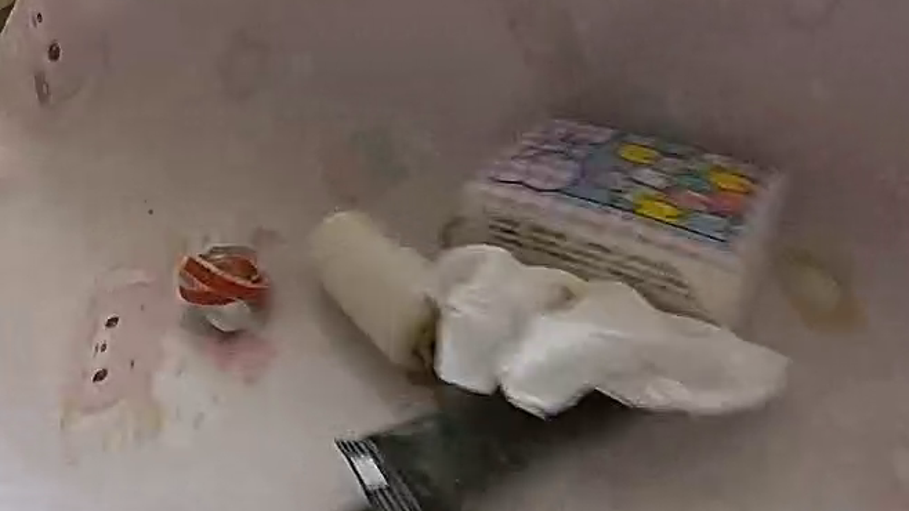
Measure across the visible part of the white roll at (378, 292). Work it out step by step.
Physical size ≈ 2.3 cm
Endpoints: (351, 320), (418, 252)
Size in the image = √((418 − 351)² + (320 − 252)²) = 95 px
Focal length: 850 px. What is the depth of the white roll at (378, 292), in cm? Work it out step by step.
Depth = focal length × physical size ÷ size in the image = 850 × 2.3 ÷ 95 = 20.6 cm
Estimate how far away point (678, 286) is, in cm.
20.0
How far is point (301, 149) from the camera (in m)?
0.28
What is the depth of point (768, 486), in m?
0.18
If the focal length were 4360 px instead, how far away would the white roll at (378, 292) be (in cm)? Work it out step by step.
Depth = focal length × physical size ÷ size in the image = 4360 × 2.3 ÷ 95 = 105.6 cm
